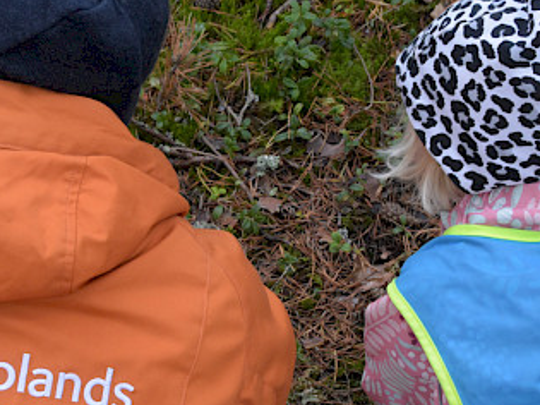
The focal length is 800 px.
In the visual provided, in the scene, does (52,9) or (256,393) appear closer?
(52,9)

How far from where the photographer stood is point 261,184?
10.3 feet

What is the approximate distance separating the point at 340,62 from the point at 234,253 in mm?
1362

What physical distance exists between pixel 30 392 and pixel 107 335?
208 mm

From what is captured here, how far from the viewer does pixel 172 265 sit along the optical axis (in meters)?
1.90

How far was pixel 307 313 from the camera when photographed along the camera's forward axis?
116 inches

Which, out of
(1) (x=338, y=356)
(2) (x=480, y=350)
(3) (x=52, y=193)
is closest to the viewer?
(3) (x=52, y=193)

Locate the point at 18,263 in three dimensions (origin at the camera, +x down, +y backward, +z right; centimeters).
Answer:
(13, -163, -52)

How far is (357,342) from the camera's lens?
2.87m

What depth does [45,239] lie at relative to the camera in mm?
1632

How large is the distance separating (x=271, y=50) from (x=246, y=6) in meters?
0.25

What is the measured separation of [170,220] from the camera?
2.01 metres

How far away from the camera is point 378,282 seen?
9.71 ft

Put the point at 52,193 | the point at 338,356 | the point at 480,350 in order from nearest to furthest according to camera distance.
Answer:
1. the point at 52,193
2. the point at 480,350
3. the point at 338,356

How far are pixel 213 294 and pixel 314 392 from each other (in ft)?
3.37

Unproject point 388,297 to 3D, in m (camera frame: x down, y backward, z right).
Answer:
(0.28, -2.38, 0.35)

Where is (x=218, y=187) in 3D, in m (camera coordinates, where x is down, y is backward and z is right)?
(-0.06, -3.12, -0.20)

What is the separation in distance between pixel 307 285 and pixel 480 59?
4.08 ft

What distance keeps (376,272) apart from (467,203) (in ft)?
2.63

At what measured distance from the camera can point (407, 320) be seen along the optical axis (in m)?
2.13

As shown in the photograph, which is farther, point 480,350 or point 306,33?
point 306,33

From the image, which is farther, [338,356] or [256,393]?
[338,356]

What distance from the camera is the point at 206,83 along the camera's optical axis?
3.23m
